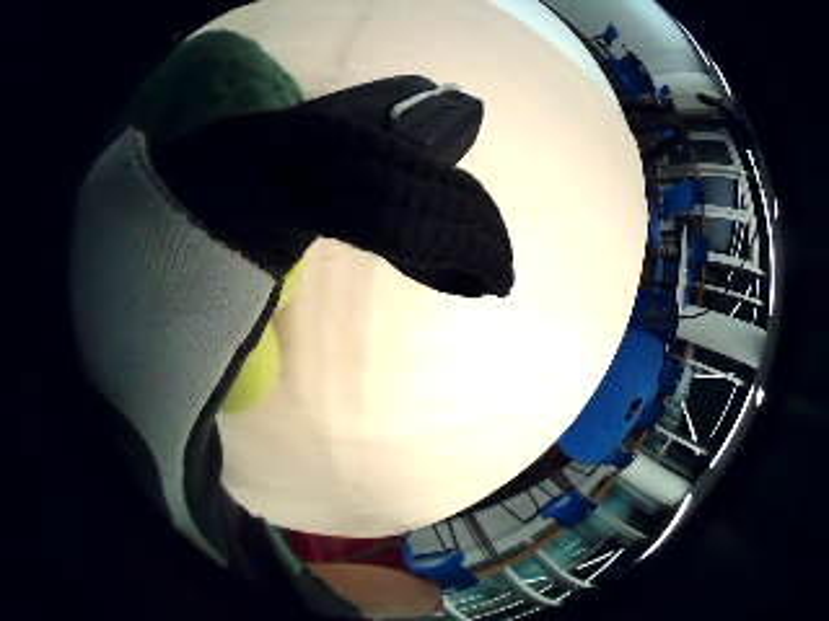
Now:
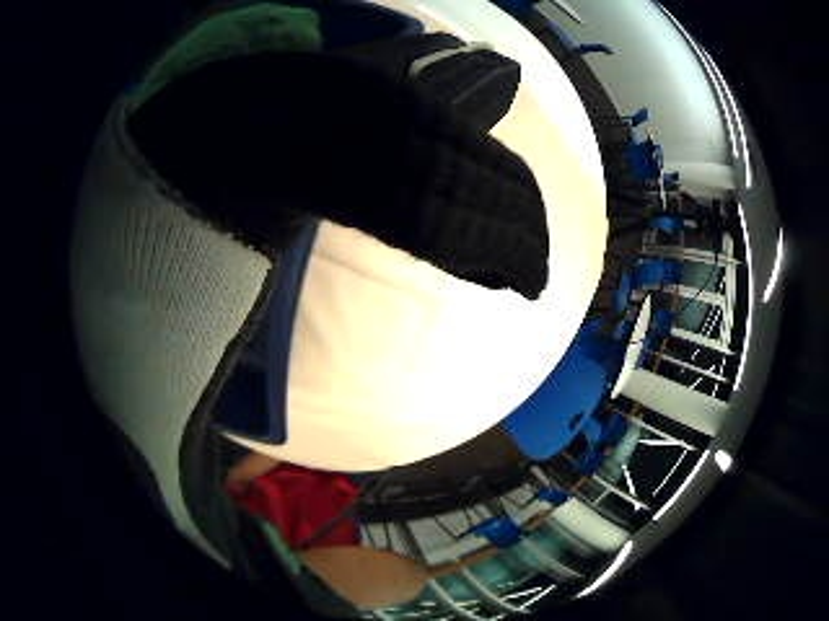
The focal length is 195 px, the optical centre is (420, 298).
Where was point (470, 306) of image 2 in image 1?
[408, 401]
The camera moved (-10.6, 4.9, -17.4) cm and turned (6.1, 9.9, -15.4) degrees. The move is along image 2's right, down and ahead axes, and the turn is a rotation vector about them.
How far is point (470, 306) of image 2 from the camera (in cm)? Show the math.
Match in image 1: (408, 401)
Lens distortion: small
With the camera's turn undone = (408, 401) rotated by (-6.1, -9.9, 15.4) degrees = (339, 421)
Disparity in x = 339 - 470 = -131 px
Pixels from centre = 339 - 420 = -81 px
Depth = (focal length · move right - pixels from centre · move ahead) / disparity = (195 · (-10.6) - (-81) · (-17.4)) / (-131) = (-2067 - 1409.4) / (-131) = -3476.4 / (-131) = 26.5 cm
